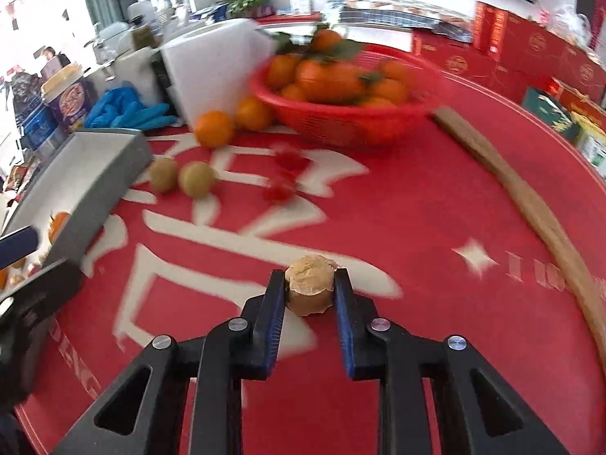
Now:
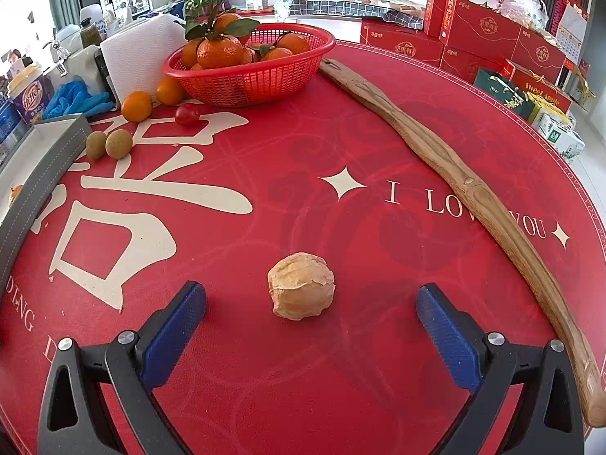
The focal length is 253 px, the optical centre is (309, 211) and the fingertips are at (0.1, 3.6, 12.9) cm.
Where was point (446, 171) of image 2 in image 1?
[557, 246]
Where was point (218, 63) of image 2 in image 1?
[328, 92]
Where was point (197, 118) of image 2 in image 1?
[299, 156]
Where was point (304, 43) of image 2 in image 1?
[411, 75]
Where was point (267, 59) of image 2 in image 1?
[384, 95]
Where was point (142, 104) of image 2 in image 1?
[224, 129]
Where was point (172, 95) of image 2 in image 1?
[258, 120]
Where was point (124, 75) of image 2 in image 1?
[194, 88]
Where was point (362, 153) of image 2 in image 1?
[487, 221]
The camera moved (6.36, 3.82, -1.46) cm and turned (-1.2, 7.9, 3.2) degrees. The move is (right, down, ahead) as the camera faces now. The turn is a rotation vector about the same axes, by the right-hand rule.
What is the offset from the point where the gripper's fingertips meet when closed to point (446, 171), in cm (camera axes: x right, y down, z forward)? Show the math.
In image 1: (557, 246)
Lens distortion: too large to triangulate
Depth ≈ 15.2 cm
Right of the camera ≈ 9.2 cm
Down from the camera ≈ -2.7 cm
Offset = (right, down, depth) - fingertips = (9.2, -2.7, 15.2) - (0.1, 3.6, 12.9) = (9.1, -6.3, 2.3) cm
Would closing now pinch that exact spot? no
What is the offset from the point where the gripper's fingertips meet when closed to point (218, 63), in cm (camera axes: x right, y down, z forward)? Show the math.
In image 1: (328, 92)
Lens distortion: too large to triangulate
Depth ≈ 17.4 cm
Right of the camera ≈ -7.6 cm
Down from the camera ≈ -12.3 cm
Offset = (right, down, depth) - fingertips = (-7.6, -12.3, 17.4) - (0.1, 3.6, 12.9) = (-7.7, -15.9, 4.5) cm
Would closing now pinch that exact spot? no
